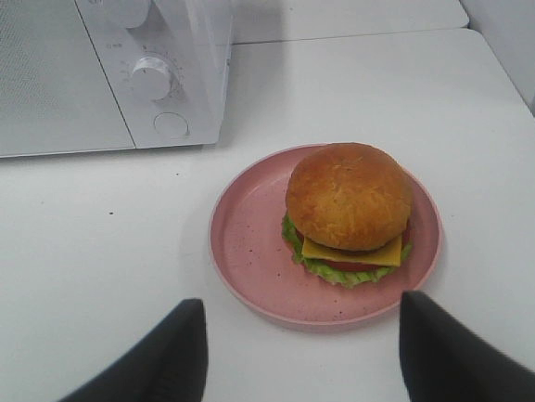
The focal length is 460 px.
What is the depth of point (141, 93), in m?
0.440
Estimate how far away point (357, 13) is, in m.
0.732
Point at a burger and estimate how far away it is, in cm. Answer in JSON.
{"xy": [349, 192], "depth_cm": 33.7}
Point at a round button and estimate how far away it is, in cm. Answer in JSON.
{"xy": [170, 124], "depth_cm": 48.9}
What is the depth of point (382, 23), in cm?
70.9
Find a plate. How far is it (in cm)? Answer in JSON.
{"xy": [250, 252], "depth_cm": 42.6}
